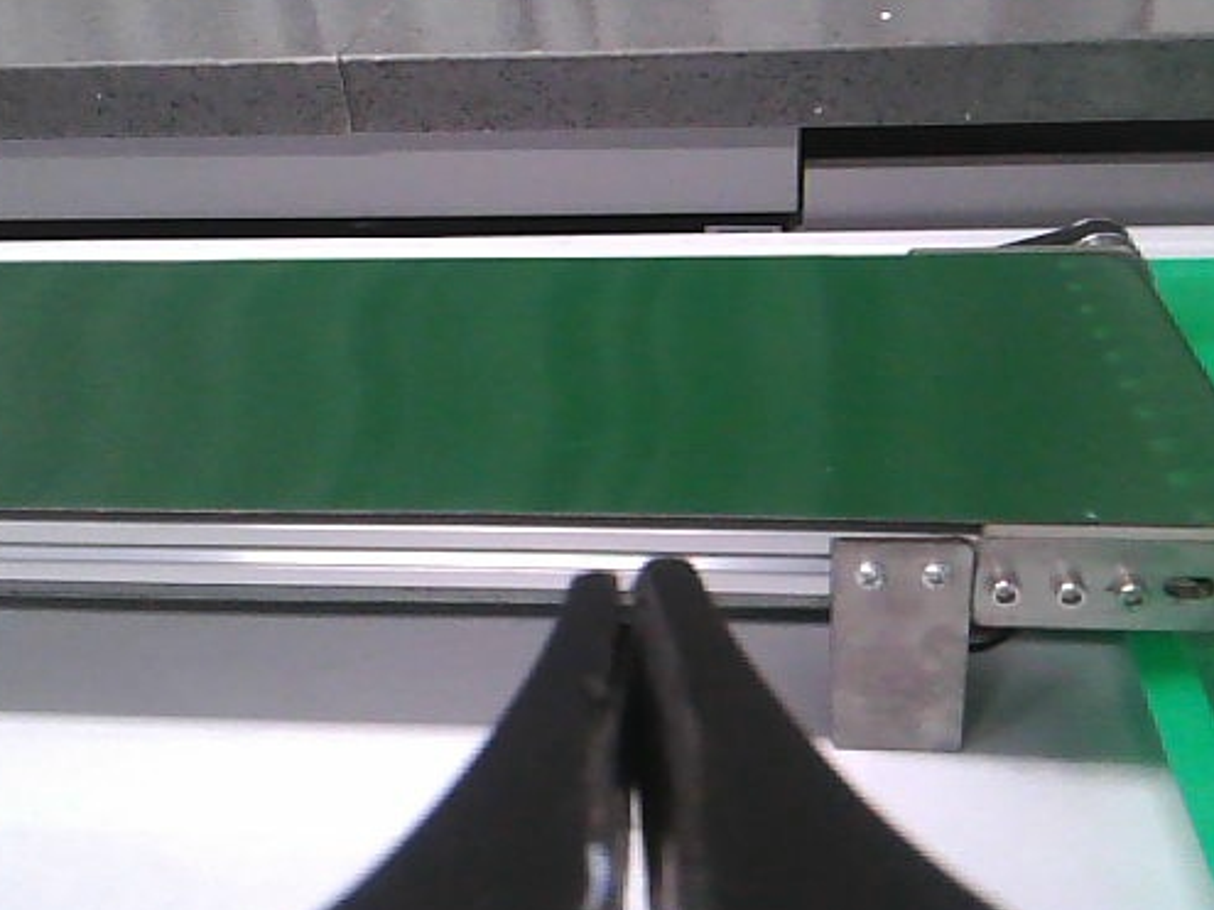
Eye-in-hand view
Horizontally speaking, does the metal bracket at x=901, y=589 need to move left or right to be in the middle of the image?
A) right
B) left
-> B
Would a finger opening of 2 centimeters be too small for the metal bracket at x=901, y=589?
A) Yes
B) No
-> A
